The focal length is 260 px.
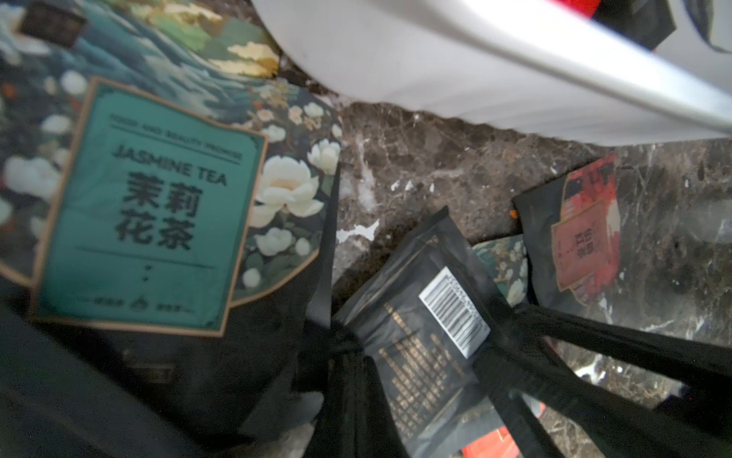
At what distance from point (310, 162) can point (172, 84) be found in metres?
0.036

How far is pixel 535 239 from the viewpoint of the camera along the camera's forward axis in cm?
13.7

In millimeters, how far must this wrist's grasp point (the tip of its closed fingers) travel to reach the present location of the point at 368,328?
13

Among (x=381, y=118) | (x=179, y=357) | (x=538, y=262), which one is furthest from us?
(x=538, y=262)

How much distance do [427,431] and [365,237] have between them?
8.2 cm

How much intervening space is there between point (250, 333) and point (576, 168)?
0.188 meters

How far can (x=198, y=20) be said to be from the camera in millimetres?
72

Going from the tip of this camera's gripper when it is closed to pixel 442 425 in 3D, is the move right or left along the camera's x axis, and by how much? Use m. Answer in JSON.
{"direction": "right", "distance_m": 0.035}

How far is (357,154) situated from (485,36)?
6.2cm

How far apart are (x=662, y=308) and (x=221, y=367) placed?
318mm

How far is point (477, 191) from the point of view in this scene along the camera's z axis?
12.1 centimetres

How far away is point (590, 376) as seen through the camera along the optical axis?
0.564 feet

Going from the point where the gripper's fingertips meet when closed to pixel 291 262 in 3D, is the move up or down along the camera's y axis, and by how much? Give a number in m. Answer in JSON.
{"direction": "up", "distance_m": 0.040}

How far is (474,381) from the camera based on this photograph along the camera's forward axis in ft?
0.369

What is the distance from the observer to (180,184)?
61 mm

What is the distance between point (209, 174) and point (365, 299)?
65mm

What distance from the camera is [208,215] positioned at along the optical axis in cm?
6.4

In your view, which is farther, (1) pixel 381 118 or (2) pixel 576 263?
(2) pixel 576 263

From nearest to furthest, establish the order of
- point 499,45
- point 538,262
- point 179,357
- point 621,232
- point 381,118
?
point 499,45, point 179,357, point 381,118, point 538,262, point 621,232

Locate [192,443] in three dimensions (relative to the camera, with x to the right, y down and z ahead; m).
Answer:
(-0.041, 0.050, 0.062)

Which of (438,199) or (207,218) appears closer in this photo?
(207,218)

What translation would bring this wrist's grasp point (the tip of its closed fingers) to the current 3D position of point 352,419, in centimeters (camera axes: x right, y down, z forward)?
(-0.2, -0.3, -2.9)

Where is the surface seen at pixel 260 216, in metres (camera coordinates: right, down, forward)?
(-0.026, -0.002, 0.069)

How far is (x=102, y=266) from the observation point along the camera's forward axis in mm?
56

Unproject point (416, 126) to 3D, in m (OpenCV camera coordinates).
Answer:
(0.024, -0.037, 0.106)

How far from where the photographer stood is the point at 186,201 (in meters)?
0.062

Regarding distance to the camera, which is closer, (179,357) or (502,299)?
(179,357)
